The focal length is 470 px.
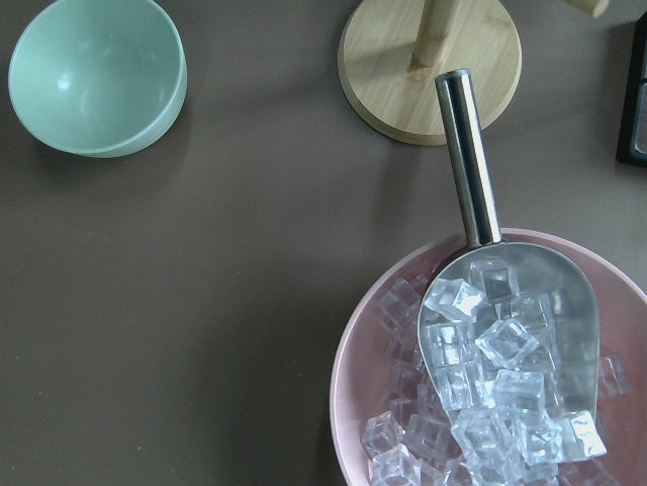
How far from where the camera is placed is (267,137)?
0.39m

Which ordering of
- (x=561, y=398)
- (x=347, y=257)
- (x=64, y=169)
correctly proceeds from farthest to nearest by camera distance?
(x=64, y=169)
(x=347, y=257)
(x=561, y=398)

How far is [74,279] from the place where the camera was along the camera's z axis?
0.38 meters

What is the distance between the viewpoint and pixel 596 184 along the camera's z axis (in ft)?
1.22

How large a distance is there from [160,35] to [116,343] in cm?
24.5

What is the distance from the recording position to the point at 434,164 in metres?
0.38

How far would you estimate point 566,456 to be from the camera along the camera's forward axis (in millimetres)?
253

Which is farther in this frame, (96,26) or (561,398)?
(96,26)

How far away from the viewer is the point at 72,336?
375 mm

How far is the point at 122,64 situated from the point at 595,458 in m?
0.46

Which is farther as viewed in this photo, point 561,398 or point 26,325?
point 26,325

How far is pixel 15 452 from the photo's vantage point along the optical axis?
0.36 m

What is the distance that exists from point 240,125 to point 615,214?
12.26 inches

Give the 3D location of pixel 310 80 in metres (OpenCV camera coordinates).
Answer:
(-0.012, -0.137, 0.399)

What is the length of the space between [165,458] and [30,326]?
15.3 centimetres

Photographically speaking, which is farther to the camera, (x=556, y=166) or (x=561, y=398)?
(x=556, y=166)

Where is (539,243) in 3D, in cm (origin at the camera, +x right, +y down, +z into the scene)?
(12.5, 0.1, 27.2)

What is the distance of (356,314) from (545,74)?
272 millimetres

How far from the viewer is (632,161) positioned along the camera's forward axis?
36.5 centimetres

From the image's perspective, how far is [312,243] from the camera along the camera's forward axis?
37.7 cm

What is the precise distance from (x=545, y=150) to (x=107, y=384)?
1.299 feet

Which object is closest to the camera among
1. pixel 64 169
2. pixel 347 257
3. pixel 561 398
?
pixel 561 398

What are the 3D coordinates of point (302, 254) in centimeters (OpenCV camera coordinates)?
(-1.8, 1.1, 37.6)
